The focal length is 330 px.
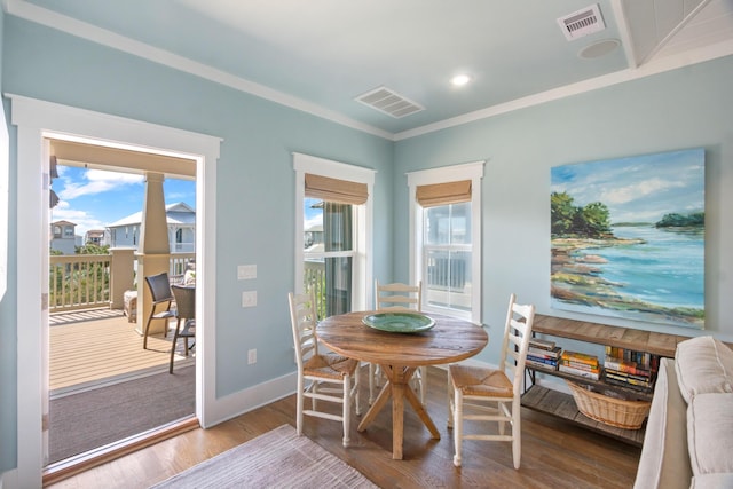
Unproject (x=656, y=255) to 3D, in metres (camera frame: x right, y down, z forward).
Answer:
(2.08, 0.08, 2.40)

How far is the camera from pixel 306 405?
9.28 feet

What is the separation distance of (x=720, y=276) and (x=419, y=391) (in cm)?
233

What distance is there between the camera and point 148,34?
2.12 meters

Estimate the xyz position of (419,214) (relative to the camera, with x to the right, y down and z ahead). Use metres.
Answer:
(0.64, -0.36, 4.00)

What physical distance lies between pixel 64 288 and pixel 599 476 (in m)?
7.52

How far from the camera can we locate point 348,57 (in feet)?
7.91

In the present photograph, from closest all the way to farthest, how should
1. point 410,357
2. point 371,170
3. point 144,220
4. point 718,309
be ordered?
point 410,357 → point 718,309 → point 371,170 → point 144,220

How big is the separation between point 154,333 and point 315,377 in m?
3.61

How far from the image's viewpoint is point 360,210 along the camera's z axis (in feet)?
12.9

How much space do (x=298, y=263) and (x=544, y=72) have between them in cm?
258

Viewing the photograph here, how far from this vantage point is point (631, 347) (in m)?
2.16

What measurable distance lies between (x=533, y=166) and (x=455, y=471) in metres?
2.53

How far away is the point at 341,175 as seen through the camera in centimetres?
355

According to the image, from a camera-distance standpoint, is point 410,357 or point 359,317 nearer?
point 410,357

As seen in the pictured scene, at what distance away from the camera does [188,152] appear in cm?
243

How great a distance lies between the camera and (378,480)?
77.8 inches

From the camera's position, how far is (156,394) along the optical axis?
3.07 m

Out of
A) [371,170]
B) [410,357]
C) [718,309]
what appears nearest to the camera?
[410,357]

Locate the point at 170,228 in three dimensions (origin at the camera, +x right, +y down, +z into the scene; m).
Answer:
(-4.15, -0.34, 7.06)

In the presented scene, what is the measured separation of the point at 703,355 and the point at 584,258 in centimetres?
159

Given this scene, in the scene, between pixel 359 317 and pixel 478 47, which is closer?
pixel 478 47

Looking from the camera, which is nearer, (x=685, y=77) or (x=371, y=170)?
(x=685, y=77)
